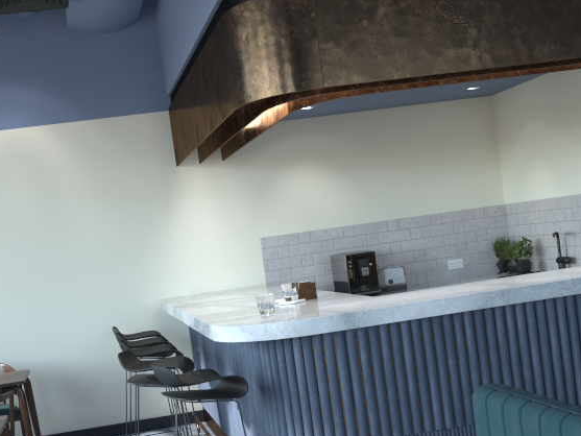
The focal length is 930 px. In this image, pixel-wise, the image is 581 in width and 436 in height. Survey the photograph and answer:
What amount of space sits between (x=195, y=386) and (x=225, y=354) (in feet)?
6.81

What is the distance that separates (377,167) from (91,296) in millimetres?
2741

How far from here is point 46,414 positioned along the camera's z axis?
755 centimetres

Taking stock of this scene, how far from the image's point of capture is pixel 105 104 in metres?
7.78

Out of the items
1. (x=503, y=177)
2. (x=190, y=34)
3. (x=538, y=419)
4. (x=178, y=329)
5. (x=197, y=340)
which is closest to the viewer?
(x=538, y=419)

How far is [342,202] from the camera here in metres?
8.21

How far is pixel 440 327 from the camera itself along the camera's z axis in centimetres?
452

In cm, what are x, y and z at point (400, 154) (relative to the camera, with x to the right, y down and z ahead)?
(96, -55, 834)

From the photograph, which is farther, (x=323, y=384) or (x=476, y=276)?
(x=476, y=276)

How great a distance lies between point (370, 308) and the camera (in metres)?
4.46

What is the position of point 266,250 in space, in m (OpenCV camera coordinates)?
(-0.21, 0.29, 8.04)

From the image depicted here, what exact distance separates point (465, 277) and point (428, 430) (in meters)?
3.99

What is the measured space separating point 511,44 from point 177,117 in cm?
317

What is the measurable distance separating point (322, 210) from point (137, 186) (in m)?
1.63

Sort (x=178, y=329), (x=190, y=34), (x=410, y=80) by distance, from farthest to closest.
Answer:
1. (x=178, y=329)
2. (x=190, y=34)
3. (x=410, y=80)

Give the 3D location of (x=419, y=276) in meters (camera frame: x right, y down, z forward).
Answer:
(1.14, 0.53, 8.34)

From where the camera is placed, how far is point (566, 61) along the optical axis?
5191mm

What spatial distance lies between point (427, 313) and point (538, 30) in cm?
161

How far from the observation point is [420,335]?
14.8 feet

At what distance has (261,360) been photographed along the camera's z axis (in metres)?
4.70

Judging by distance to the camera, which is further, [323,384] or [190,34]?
[190,34]

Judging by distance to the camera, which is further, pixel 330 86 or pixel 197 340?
pixel 197 340

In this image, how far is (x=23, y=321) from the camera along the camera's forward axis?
7.54 metres
